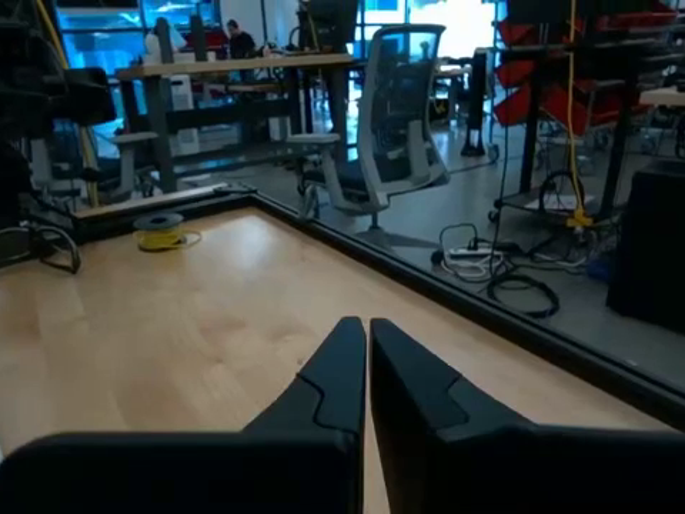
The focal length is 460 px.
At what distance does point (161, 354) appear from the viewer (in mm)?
414

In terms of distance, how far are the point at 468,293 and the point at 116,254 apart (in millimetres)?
485

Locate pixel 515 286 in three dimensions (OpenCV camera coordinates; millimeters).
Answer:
(828, 140, 2263)

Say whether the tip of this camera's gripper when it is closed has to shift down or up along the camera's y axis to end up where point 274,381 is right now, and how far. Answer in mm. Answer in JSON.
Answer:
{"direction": "down", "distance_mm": 84}

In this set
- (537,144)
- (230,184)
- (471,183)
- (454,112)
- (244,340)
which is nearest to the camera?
(244,340)

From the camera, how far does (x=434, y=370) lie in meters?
0.078

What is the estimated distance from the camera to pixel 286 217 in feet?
2.391

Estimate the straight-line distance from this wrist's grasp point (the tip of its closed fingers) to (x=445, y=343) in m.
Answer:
0.335

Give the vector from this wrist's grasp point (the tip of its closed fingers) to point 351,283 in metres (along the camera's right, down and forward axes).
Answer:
(0.006, 0.012, 0.422)

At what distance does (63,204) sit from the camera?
25.94 inches

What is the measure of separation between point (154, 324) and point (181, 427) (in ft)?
0.533

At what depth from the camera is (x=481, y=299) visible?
0.455m

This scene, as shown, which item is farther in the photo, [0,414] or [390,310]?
[390,310]

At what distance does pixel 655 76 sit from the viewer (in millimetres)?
2442

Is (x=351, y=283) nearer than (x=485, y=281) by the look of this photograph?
Yes

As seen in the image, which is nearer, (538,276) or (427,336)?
(427,336)

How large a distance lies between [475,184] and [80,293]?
11.848 feet

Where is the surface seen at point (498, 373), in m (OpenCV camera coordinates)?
(0.126, 0.094, 0.382)

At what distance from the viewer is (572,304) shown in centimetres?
206.6

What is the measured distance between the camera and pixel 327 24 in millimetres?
3479

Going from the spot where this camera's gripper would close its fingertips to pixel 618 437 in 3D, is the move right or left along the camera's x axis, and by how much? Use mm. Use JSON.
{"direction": "right", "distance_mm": 18}

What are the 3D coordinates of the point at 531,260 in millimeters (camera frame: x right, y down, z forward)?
(1002, 19, 2514)

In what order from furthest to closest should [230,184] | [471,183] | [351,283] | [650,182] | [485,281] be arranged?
[471,183], [485,281], [650,182], [230,184], [351,283]

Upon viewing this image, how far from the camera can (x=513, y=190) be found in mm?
3502

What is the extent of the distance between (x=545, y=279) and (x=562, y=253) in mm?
348

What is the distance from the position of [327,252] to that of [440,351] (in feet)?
0.808
